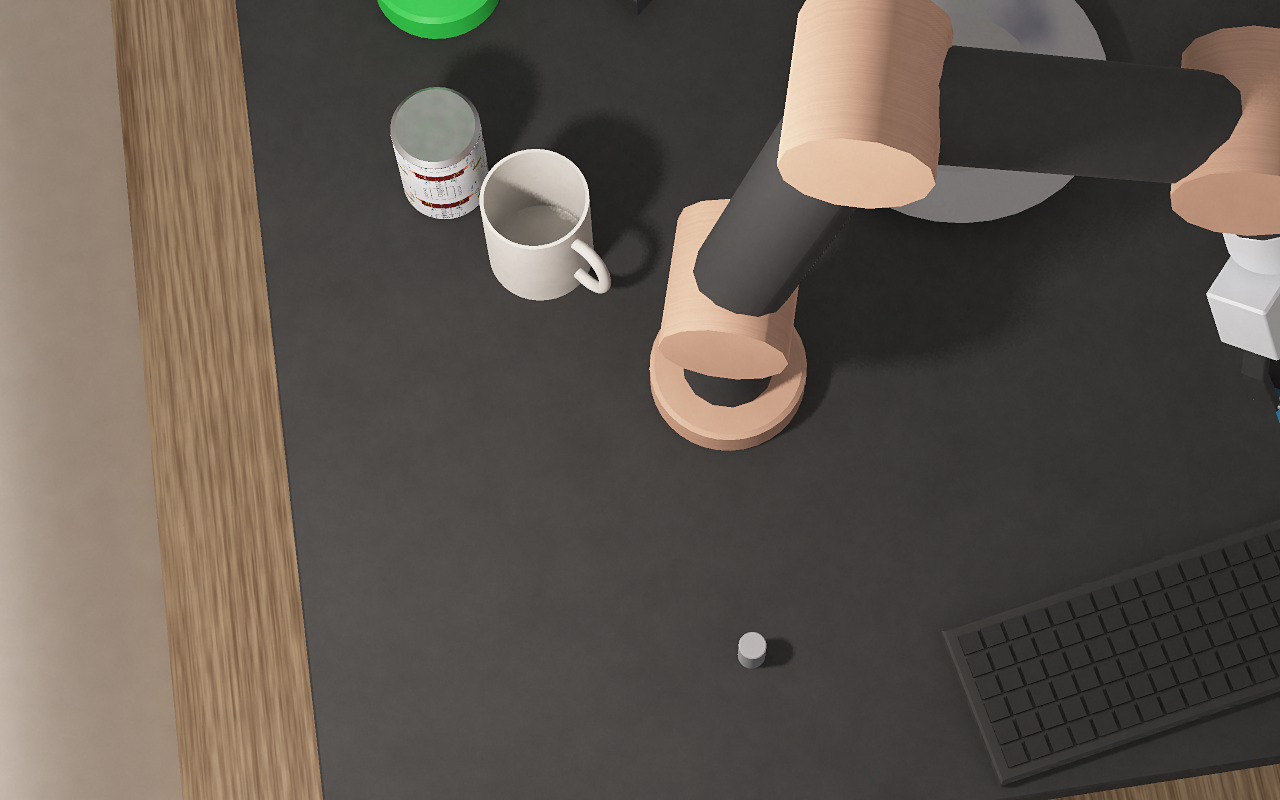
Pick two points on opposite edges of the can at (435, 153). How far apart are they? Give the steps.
Physical size ≈ 7.1 cm
Endpoints: (398, 163), (483, 142)
Size in pixels = √((483 - 398)² + (163 - 142)²) = 88 px
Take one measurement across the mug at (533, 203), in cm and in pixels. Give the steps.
Physical size ≈ 13.0 cm
Endpoints: (520, 151), (557, 297)
Size in pixels = √((557 - 520)² + (297 - 151)²) = 151 px
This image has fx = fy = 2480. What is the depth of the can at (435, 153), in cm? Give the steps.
Depth = focal length · physical size / size in pixels = 2480 · 7.1 / 88 = 200.1 cm
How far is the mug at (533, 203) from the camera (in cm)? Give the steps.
Depth = focal length · physical size / size in pixels = 2480 · 13.0 / 151 = 213.5 cm
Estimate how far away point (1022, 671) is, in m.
1.964
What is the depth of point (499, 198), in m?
2.068
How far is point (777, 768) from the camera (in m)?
1.957
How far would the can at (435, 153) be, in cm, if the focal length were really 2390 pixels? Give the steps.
Depth = focal length · physical size / size in pixels = 2390 · 7.1 / 88 = 192.8 cm
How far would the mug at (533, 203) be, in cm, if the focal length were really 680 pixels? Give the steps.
Depth = focal length · physical size / size in pixels = 680 · 13.0 / 151 = 58.5 cm
